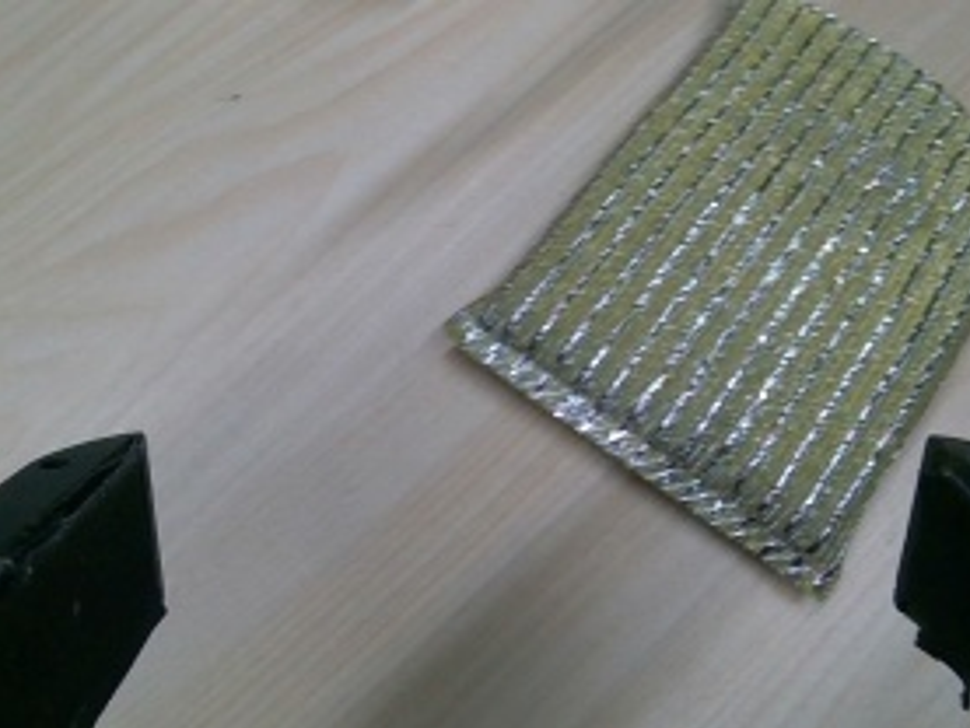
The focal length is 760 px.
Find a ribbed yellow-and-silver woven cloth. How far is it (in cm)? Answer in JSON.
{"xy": [730, 316], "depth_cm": 17.3}
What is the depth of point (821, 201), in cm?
18.2
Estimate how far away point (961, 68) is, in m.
0.196
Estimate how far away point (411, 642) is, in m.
0.153
